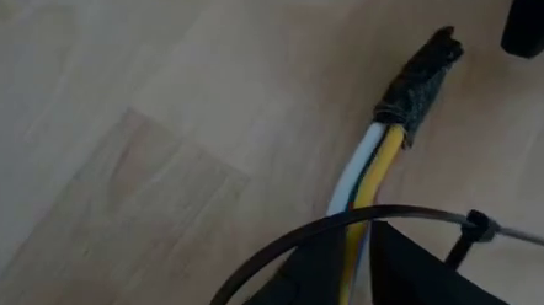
Prompt: camera to the point at (464, 294) distance pls
Response: The point at (464, 294) is at a depth of 2.4 inches.

Prompt: What depth would a depth sensor at the camera report for the point at (24, 188)?
Response: Looking through the camera, the point at (24, 188) is about 4.7 inches away.

Prompt: I'd like the distance from the camera to the point at (21, 262).
Response: Looking through the camera, the point at (21, 262) is about 4.6 inches away.

